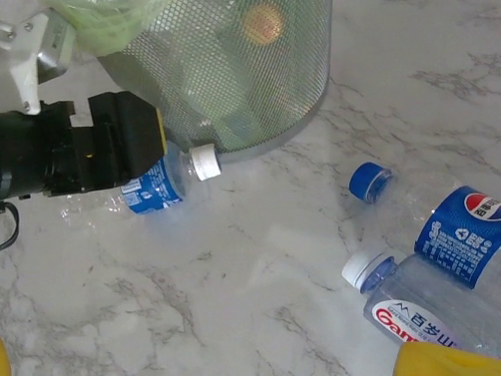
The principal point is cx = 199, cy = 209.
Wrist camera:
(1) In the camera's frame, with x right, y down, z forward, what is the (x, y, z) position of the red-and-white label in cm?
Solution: 12.3, 6.6, 23.2
